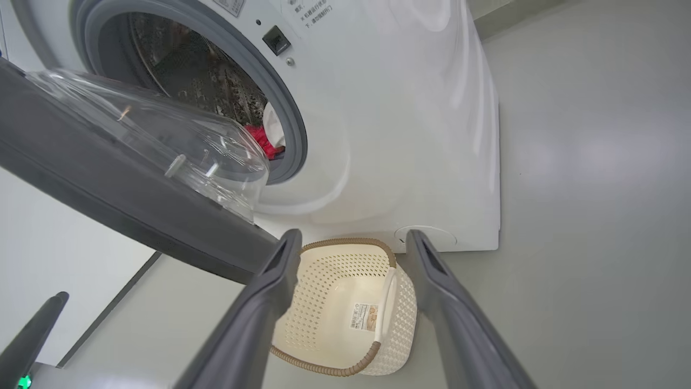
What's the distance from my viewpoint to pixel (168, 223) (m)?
0.179
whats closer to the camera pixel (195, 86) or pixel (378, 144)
pixel (378, 144)
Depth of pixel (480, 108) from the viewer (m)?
0.458
